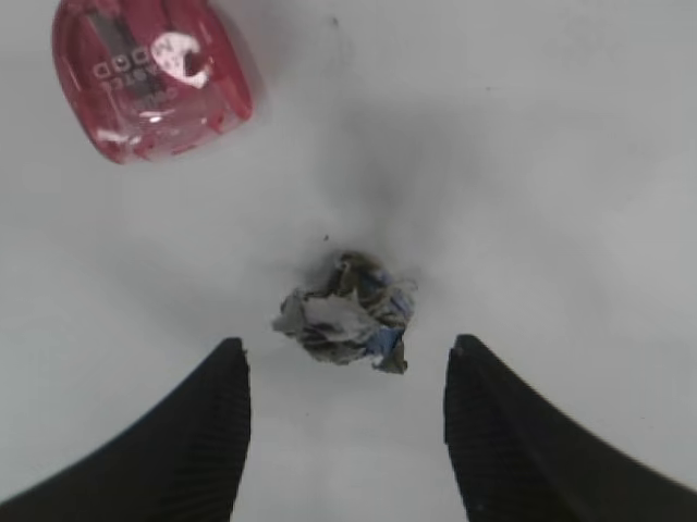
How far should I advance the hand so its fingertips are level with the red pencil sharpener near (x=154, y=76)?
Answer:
2.2 centimetres
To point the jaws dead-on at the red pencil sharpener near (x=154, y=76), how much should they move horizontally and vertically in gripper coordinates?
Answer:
4.1 centimetres left / 5.7 centimetres up
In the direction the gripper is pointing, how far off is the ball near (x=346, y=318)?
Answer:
0.7 centimetres
